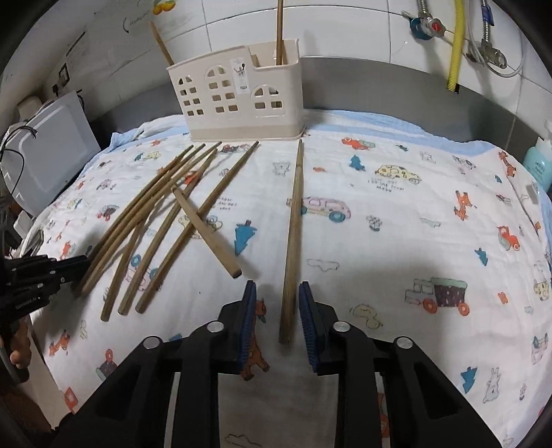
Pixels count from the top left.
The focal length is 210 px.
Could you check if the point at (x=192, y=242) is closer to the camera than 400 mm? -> yes
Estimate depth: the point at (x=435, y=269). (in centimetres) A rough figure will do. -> 12
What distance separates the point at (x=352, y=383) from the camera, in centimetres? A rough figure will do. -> 5
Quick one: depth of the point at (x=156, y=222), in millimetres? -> 197
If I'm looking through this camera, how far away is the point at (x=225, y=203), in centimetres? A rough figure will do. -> 20
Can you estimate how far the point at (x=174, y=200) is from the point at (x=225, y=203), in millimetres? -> 67
